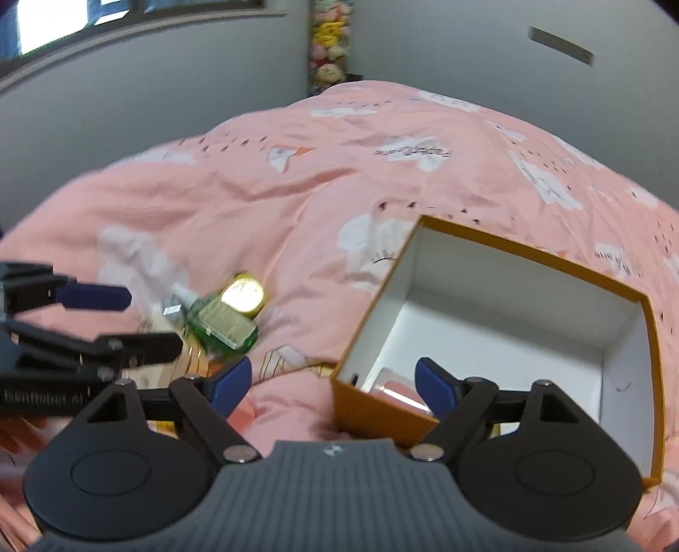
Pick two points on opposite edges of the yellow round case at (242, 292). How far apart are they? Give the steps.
Physical size ~ 5.0 cm
Edges: (229, 284), (263, 306)
Size in pixels = sqrt((263 - 229)**2 + (306 - 284)**2) = 40 px
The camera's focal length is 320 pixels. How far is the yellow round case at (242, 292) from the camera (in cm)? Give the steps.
Distance = focal length * physical size / size in pixels = 320 * 5.0 / 40 = 40.0 cm
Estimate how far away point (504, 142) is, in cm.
66.6
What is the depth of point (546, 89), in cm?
134.8
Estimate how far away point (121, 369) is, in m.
0.12
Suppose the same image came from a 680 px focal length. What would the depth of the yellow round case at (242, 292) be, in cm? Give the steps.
Distance = focal length * physical size / size in pixels = 680 * 5.0 / 40 = 85.0 cm
